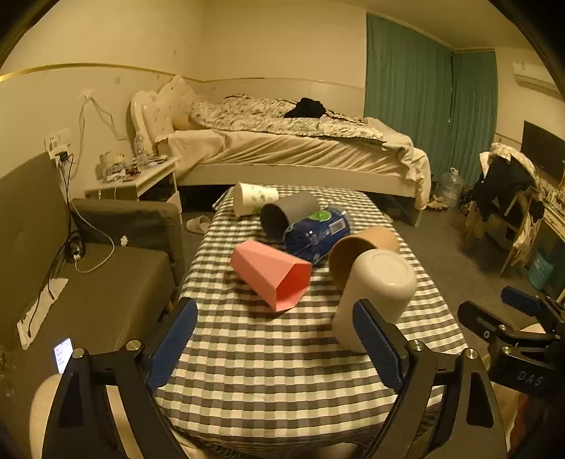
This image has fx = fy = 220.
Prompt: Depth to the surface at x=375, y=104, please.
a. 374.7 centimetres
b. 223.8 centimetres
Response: b

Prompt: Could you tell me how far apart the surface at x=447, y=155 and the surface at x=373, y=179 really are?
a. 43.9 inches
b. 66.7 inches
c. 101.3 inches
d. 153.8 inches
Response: c

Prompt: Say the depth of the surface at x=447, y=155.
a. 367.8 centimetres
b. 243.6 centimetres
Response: b

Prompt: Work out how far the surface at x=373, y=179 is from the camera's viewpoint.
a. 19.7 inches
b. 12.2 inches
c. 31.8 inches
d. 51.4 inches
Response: d

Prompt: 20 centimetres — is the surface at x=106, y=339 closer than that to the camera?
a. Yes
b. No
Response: b

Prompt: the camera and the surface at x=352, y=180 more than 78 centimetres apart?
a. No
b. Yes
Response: b

